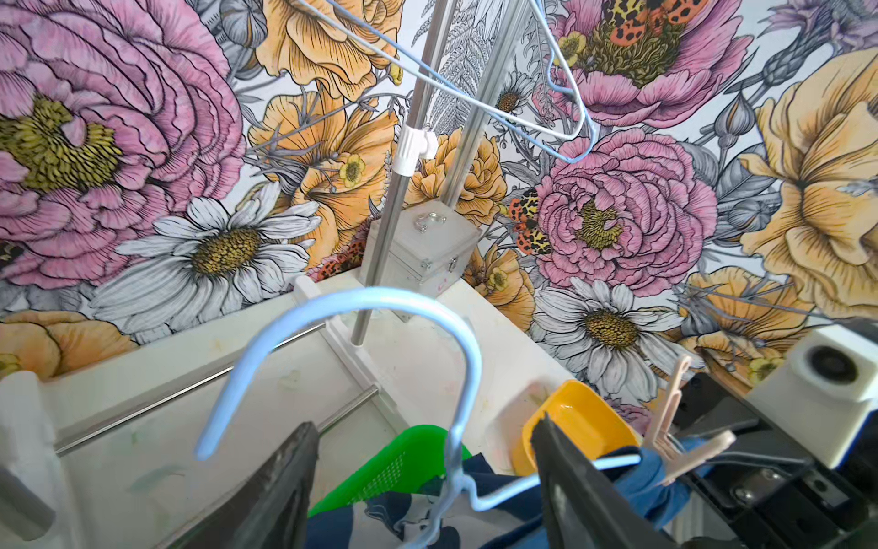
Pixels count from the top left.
finger alignment to the green perforated plastic basket at (x=409, y=462) (cm; count right and down as positive): (-2.8, +33.8)
end effector advance needed to reach the green perforated plastic basket at (x=409, y=462) (cm): 20.7
